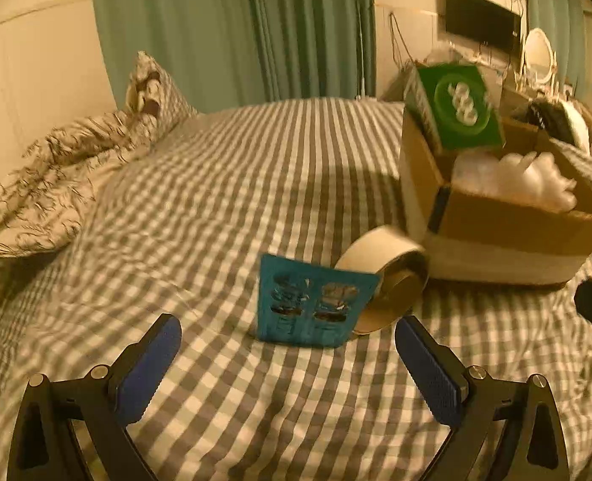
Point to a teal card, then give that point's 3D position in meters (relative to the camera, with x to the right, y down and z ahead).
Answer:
[313,305], at (0.011, 0.041, 0.160)

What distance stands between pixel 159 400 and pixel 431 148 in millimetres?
291

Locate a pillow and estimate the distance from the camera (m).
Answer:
(149,93), 0.384 m

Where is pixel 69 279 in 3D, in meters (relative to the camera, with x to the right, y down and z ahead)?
(-0.213, 0.036, 0.175)

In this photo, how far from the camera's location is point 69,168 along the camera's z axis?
39.7 centimetres

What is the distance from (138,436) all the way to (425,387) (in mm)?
140

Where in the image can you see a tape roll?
[387, 277]

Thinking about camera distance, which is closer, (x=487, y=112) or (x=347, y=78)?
(x=487, y=112)

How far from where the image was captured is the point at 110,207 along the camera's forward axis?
0.921 feet

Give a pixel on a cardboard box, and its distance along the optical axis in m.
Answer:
[506, 216], 0.140 m

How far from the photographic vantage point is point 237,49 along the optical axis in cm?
132.6

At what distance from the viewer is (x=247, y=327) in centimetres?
20.0

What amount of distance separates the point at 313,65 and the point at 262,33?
0.505m

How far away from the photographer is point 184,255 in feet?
0.822

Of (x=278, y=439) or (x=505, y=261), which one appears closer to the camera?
(x=278, y=439)

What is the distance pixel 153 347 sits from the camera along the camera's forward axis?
7.9 cm

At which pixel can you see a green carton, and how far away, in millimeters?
(457, 108), 186 millimeters

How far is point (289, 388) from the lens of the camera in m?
0.166

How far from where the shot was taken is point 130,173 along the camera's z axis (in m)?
0.320

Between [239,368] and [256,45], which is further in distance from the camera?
[256,45]

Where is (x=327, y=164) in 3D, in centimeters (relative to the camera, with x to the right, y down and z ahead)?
(4.5, -10.7, 35.8)

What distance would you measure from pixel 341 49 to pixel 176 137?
187.0 centimetres

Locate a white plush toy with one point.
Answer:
(518, 178)
